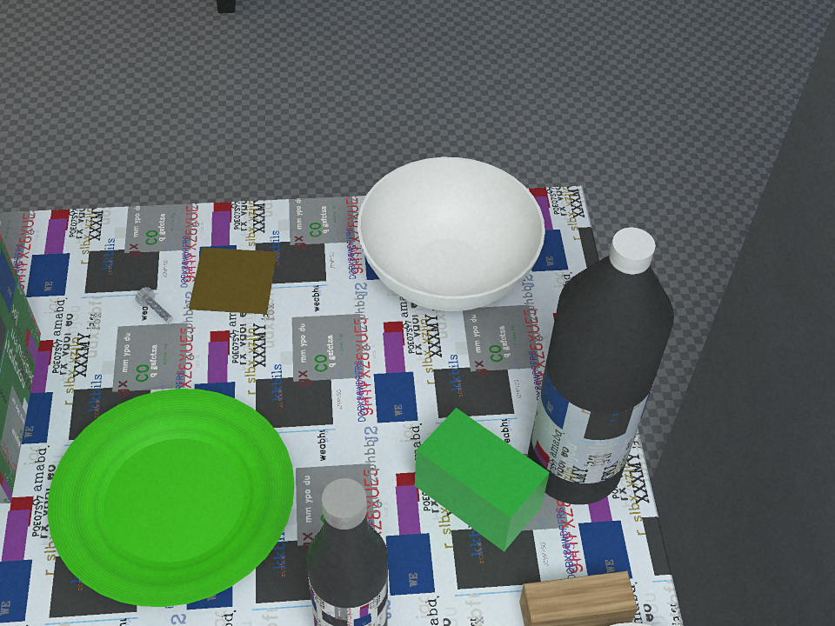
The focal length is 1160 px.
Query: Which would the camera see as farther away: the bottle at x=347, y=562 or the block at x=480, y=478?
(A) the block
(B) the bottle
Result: A
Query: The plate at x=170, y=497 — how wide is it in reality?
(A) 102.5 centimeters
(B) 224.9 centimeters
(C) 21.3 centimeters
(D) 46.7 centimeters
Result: C
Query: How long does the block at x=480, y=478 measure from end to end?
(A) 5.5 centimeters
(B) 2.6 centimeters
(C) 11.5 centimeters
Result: C
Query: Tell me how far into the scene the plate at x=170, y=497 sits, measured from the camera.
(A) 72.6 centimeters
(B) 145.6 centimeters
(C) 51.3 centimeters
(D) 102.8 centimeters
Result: D
